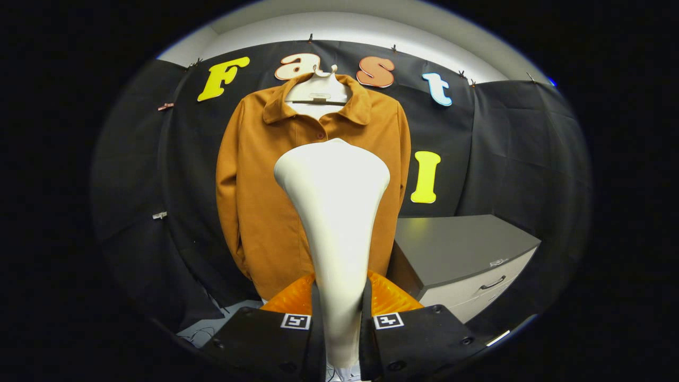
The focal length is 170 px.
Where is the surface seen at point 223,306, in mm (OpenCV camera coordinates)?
(-997, 1029, 870)

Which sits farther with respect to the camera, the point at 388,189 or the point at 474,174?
the point at 474,174

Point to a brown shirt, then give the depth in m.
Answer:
(272, 201), 0.325 m

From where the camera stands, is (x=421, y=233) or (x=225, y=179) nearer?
(x=225, y=179)

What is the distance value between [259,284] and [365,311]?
402mm

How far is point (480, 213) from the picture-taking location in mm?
829

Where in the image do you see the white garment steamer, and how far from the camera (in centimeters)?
(334, 212), 10.9 centimeters

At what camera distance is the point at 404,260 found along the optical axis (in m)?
0.305

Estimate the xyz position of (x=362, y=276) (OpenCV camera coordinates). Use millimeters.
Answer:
(13, 62, 109)

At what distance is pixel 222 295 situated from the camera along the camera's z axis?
32.46 inches

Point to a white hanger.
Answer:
[318,91]

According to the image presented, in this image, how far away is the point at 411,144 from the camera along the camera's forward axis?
2.504 ft

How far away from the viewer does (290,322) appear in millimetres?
60

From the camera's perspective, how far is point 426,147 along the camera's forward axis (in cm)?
77.6

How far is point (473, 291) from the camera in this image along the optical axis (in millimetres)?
244

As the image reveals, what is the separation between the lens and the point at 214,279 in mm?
767

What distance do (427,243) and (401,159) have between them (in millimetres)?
221

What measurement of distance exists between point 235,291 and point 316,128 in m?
1.234

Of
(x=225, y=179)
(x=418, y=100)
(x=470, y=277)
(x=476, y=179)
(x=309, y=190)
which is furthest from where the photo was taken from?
(x=476, y=179)

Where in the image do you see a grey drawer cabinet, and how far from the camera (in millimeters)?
[467,260], 268 millimeters

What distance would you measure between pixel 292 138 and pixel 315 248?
275mm
